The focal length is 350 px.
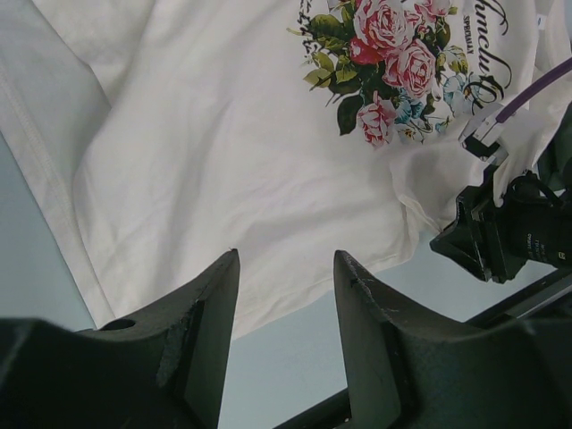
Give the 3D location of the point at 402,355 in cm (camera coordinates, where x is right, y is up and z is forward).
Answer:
(2.0, -2.4, 6.1)

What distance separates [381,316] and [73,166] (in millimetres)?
283

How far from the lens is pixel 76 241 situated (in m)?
0.28

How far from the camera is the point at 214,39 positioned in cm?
30.6

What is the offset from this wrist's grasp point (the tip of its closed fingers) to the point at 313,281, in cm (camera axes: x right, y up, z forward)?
(2.8, -5.1, 22.6)

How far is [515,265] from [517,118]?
13.4 cm

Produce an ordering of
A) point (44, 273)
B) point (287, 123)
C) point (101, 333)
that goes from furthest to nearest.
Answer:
point (287, 123)
point (44, 273)
point (101, 333)

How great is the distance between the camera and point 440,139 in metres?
0.42

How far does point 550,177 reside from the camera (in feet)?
1.61

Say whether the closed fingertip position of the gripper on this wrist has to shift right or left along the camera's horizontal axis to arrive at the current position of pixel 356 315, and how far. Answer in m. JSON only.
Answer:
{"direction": "right", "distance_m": 0.021}

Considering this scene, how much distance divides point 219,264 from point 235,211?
207 mm

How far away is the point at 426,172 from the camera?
0.41 m

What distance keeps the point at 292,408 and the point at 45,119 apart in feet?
1.22

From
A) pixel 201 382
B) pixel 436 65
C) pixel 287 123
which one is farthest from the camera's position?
pixel 436 65

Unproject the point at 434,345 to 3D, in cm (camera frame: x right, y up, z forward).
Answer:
(2.0, -1.8, 4.8)

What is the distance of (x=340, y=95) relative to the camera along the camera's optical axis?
0.36 meters

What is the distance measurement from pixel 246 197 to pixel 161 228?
0.267 ft

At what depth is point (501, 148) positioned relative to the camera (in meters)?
0.28

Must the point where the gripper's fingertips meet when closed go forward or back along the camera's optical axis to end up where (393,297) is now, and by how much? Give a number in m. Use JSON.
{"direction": "back", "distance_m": 0.055}

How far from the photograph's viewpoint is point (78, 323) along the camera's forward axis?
295 millimetres

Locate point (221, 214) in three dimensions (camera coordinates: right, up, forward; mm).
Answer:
(-63, 2, 326)

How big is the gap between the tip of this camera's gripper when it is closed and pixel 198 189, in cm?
18.9

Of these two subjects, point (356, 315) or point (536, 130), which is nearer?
point (356, 315)

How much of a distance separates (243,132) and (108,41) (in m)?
0.13

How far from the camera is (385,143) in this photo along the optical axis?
38.7cm

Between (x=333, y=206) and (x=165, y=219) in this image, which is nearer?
(x=165, y=219)

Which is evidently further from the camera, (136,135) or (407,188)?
(407,188)
